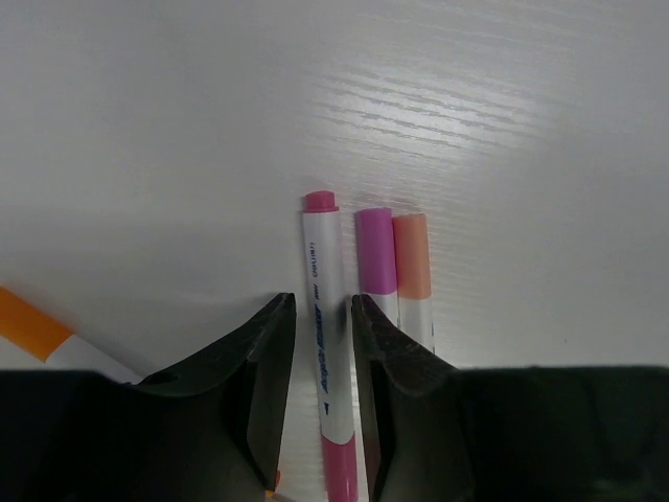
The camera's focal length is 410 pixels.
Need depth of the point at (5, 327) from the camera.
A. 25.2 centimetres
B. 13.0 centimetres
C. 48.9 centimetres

B.

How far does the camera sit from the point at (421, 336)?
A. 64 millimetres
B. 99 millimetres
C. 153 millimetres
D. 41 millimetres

C.

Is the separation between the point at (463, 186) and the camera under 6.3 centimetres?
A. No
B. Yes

A.

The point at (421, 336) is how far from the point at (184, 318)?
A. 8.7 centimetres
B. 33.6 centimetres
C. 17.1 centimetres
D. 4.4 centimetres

A.

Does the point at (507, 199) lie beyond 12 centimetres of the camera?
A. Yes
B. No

A.

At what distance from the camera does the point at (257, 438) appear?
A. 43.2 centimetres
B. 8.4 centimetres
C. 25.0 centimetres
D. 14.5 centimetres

B.

